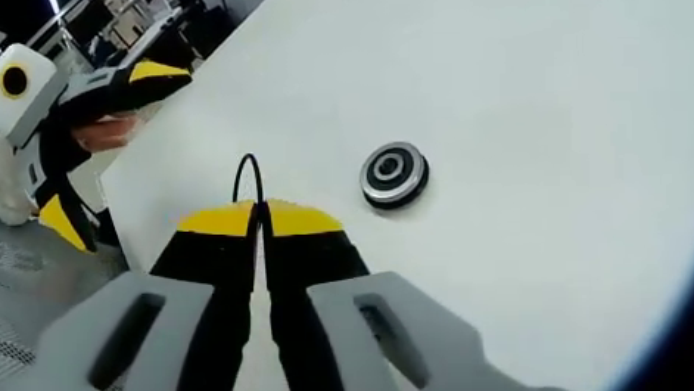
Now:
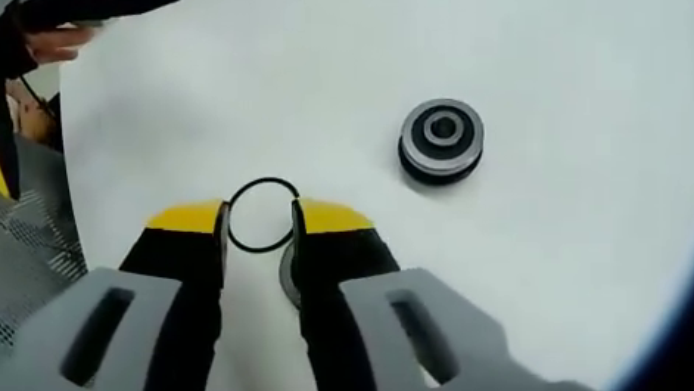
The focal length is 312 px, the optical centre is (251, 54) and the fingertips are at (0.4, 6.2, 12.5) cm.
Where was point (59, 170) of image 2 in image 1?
[120, 257]
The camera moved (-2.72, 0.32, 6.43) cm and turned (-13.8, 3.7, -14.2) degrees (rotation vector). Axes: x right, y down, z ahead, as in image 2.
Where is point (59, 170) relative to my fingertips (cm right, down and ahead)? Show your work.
In image 1: (120, 257)
Lens distortion: too large to triangulate
Depth by eye ≈ 24.9 cm
Right of the camera ≈ -18.9 cm
Down from the camera ≈ 11.4 cm
From the fingertips = (right, down, depth) - fingertips = (-18.9, 11.4, 24.9) - (0.4, 6.2, 12.5) = (-19.3, 5.2, 12.4) cm
Between the fingers? no
